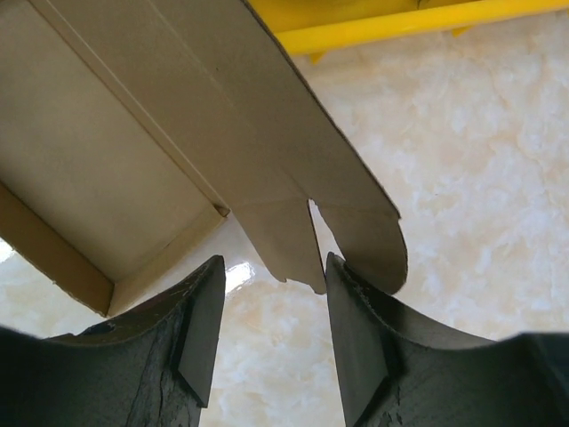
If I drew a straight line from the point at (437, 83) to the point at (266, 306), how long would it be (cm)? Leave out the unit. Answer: 23.3
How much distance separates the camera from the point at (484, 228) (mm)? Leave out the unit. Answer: 317
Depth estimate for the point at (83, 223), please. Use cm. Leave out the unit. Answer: 23.3
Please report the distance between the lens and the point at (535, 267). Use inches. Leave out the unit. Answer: 13.3
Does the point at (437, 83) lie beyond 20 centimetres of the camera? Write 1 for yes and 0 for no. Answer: 1
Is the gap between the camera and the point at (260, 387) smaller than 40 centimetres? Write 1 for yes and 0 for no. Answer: 1
